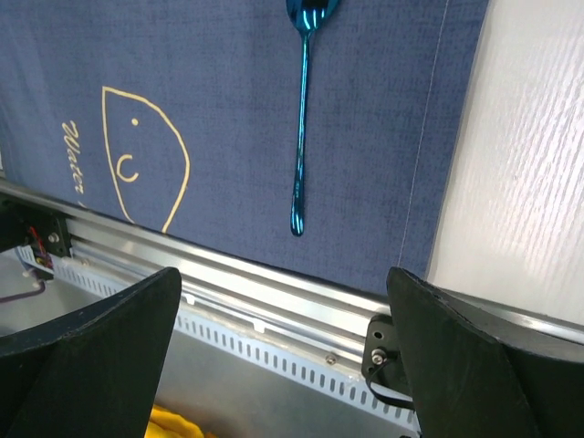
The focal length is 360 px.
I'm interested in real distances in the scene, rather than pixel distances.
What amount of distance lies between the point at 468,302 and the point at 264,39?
0.799ft

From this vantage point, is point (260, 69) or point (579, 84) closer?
point (579, 84)

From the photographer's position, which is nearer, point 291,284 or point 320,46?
point 320,46

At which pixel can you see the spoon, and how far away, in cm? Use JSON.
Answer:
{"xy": [301, 119], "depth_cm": 26.0}

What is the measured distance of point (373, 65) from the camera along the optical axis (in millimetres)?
228

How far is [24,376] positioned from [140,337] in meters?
0.047

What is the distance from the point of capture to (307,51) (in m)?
0.239

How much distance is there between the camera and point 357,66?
232mm

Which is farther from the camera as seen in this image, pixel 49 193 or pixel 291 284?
pixel 49 193

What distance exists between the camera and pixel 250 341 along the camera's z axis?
386mm

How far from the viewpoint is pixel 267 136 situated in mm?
282

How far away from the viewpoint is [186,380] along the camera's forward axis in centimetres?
47.8

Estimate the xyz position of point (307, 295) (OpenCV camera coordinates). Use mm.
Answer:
(14, 68, 332)

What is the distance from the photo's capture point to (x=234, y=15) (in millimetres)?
256

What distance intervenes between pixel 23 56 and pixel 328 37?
35.0cm

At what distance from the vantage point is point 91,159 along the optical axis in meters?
0.394

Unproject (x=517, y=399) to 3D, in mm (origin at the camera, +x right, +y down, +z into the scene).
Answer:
(41, 32, 64)

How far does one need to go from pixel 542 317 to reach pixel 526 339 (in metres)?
0.217
